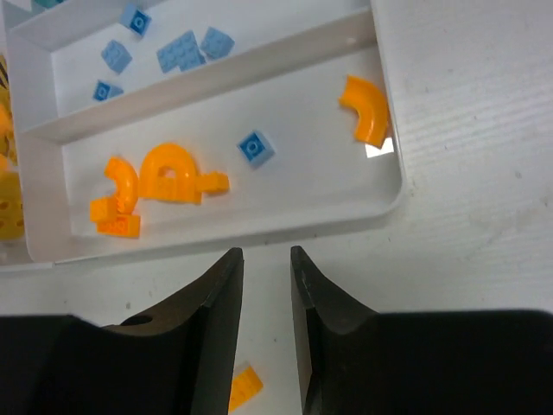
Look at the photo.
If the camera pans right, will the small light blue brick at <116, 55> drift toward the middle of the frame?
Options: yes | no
no
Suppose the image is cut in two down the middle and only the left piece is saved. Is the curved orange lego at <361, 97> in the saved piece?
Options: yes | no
no
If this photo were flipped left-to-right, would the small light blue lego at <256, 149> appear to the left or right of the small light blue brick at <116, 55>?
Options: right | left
left
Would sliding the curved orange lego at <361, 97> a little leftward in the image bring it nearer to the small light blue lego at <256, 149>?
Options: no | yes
yes
